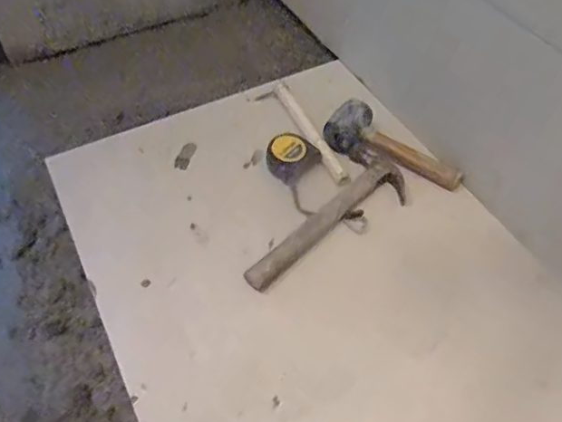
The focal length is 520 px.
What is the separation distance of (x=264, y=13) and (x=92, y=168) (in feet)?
1.84

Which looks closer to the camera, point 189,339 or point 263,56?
point 189,339

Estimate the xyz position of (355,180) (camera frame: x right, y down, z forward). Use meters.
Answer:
(0.122, -0.049, 0.852)

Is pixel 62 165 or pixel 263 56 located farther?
pixel 263 56

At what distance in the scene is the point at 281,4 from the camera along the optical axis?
1185 millimetres

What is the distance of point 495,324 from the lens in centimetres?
69.0

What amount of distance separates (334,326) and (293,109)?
1.366 ft

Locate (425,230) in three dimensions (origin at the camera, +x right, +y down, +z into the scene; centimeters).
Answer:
(22.1, 3.0, 79.9)

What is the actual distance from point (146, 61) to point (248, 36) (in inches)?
9.62

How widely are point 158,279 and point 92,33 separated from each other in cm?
59.9

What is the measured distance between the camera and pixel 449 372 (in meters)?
0.64

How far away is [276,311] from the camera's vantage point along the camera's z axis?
27.99 inches

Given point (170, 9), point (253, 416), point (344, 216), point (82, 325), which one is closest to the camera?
point (253, 416)

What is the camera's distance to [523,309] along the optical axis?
0.71 m

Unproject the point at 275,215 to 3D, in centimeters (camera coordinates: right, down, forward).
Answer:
(-0.9, 0.8, 80.8)

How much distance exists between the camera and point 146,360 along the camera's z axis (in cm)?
67.6

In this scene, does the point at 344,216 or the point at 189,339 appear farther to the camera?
the point at 344,216

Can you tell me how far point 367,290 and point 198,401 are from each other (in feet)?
0.88

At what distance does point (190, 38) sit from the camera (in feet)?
3.78

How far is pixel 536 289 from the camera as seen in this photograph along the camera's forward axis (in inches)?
28.89

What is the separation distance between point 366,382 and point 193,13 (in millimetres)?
867

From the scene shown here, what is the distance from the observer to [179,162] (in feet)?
2.89

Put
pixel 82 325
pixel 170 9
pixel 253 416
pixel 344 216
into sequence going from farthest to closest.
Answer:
1. pixel 170 9
2. pixel 344 216
3. pixel 82 325
4. pixel 253 416
